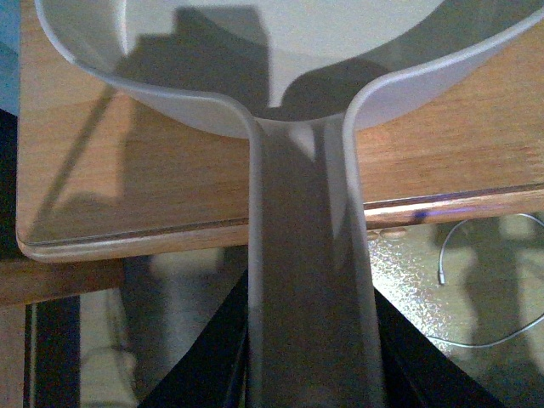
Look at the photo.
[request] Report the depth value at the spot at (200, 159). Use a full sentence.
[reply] The distance from the camera to the spot at (200, 159) is 167 mm.
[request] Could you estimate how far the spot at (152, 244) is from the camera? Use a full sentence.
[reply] The camera is separated from the spot at (152, 244) by 169 mm.
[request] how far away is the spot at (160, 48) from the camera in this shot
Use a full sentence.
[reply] Seen from the camera, the spot at (160, 48) lies at a depth of 178 mm.
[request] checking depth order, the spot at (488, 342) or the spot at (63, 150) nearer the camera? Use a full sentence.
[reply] Weighing the spot at (488, 342) against the spot at (63, 150) for camera distance, the nearer is the spot at (63, 150).
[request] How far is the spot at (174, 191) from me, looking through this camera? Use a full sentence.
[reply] From where the picture was taken, the spot at (174, 191) is about 166 mm away.
